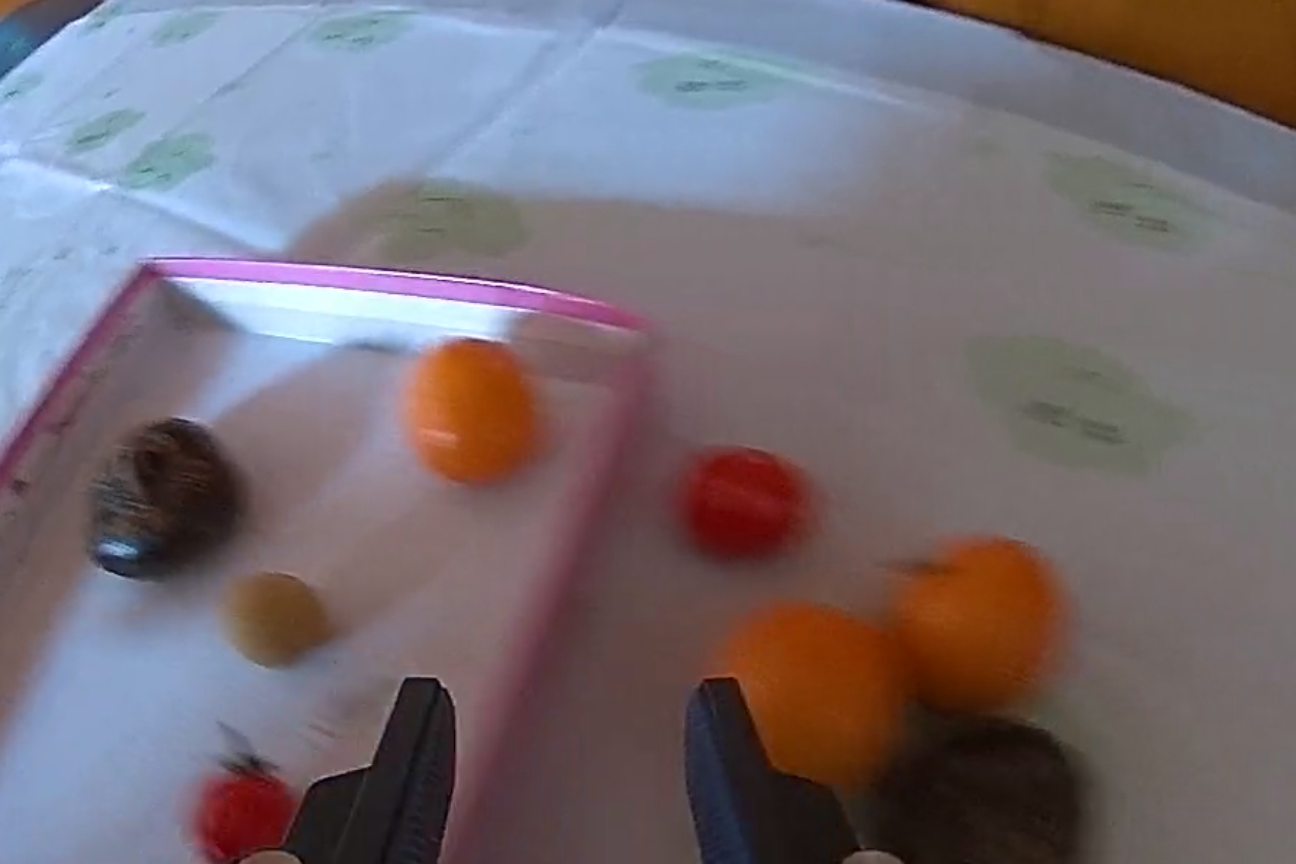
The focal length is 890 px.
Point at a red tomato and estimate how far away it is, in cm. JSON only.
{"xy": [241, 811], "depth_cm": 17.0}
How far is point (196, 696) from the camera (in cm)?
21.2
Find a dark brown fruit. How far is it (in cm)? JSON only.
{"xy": [161, 499], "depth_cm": 22.1}
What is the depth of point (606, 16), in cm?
37.0
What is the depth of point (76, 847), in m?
0.19
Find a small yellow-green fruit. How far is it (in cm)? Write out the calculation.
Location: (273, 618)
Edge pixels: (249, 575), (300, 658)
Apparent size = √((300 − 249)² + (658 − 575)²) = 97 px
Physical size ≈ 2.4 cm
Distance = focal length × physical size ÷ apparent size = 890 × 2.4 ÷ 97 = 22.0 cm
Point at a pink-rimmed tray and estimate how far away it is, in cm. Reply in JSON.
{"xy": [589, 499], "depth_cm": 20.2}
